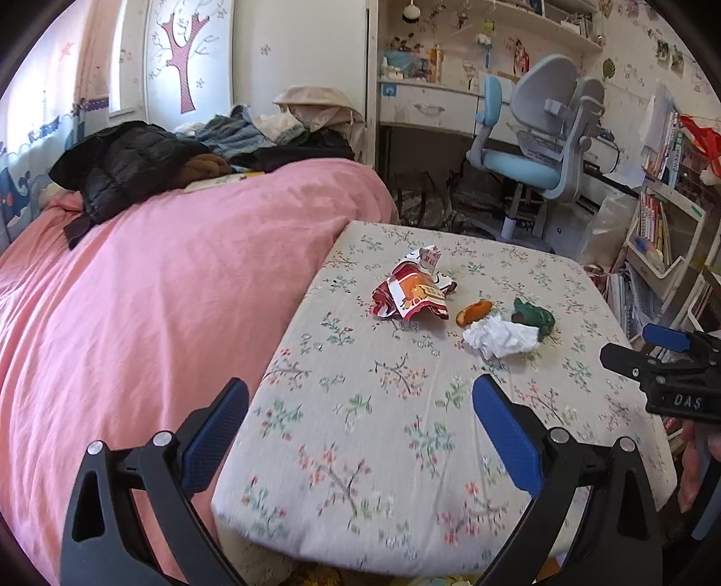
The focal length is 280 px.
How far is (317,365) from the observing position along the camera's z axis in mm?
258

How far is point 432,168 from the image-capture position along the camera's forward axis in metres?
1.51

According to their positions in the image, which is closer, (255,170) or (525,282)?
(525,282)

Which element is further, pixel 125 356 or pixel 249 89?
pixel 249 89

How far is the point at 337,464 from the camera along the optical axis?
184mm

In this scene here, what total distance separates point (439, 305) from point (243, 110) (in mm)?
1103

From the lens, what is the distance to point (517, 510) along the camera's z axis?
0.14 m

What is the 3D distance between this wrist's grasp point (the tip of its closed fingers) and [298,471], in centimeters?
11.1

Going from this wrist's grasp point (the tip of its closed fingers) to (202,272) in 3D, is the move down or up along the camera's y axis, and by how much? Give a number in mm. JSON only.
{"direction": "up", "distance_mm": 71}

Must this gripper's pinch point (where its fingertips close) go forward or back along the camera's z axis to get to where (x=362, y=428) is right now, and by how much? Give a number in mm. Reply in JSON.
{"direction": "forward", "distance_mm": 79}

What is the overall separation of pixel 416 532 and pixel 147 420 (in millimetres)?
221

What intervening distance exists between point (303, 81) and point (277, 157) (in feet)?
1.62

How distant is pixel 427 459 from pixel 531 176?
864 millimetres

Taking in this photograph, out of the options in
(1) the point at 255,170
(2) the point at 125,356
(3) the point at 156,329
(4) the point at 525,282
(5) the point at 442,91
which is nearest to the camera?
(2) the point at 125,356

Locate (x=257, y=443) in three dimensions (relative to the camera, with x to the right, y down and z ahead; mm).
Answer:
(-82, 112, 190)

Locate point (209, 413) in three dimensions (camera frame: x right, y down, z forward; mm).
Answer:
(-52, 38, 80)

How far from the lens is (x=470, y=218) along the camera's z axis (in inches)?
47.99

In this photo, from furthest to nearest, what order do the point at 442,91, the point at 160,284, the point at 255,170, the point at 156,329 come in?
the point at 442,91 → the point at 255,170 → the point at 160,284 → the point at 156,329

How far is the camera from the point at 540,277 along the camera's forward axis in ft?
1.30

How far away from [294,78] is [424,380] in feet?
4.00

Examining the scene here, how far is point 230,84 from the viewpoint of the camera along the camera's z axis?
84.7cm

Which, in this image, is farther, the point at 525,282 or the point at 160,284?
the point at 525,282

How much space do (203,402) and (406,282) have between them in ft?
0.83

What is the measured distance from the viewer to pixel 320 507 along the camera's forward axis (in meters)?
0.15

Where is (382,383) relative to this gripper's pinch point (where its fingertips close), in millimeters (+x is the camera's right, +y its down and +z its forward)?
(20, 39, 116)

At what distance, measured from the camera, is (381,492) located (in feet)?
0.55

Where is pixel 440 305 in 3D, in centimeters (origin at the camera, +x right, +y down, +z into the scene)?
(8.5, 0.3, 29.1)
